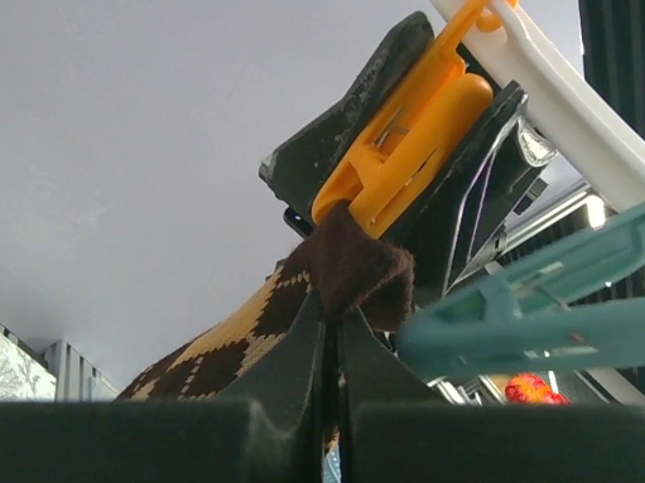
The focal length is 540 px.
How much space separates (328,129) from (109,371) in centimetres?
85.3

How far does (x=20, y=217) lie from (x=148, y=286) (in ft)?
0.668

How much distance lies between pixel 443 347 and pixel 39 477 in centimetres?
9.3

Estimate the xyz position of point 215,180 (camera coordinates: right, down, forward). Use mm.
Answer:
(-155, -88, 794)

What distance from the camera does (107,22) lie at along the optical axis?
64.8cm

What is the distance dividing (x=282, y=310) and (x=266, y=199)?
71.1 centimetres

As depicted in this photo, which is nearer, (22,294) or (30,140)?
(30,140)

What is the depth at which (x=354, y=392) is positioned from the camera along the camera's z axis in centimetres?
8.1

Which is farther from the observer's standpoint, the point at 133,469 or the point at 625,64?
the point at 625,64

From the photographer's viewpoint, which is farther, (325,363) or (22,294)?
(22,294)

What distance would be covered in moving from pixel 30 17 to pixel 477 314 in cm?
67.8

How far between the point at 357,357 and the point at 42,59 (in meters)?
0.685

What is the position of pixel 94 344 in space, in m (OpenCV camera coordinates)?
(-0.356, 0.161, 0.860)

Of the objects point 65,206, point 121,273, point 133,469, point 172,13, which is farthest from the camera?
point 121,273

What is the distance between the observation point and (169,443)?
3.3cm

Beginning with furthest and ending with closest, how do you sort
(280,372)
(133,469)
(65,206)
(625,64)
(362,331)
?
(625,64), (65,206), (362,331), (280,372), (133,469)

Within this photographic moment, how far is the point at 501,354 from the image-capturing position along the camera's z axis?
10.9 centimetres

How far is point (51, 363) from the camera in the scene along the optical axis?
796mm

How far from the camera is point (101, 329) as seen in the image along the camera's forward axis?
2.792 ft

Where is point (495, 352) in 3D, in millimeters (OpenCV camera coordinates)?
(35, 23, 110)

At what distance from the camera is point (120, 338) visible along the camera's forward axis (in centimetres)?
87.2

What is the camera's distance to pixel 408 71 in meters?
0.138

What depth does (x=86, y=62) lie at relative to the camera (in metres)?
0.662
